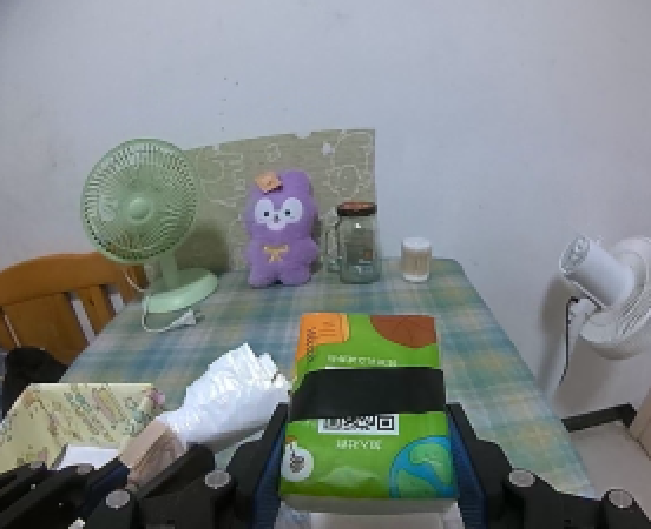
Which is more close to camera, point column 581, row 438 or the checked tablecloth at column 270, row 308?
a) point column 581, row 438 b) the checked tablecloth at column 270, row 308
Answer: b
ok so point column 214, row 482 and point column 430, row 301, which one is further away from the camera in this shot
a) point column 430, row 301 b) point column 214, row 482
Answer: a
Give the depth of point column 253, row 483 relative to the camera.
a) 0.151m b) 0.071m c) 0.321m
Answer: b
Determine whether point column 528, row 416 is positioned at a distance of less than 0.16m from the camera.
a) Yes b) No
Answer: b
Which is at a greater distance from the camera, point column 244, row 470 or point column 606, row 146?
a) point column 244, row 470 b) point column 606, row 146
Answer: b
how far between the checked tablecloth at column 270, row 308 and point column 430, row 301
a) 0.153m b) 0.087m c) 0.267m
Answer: c
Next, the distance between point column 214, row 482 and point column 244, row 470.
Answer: 0.009m.
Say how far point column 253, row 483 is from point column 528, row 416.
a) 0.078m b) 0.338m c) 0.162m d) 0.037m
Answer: b
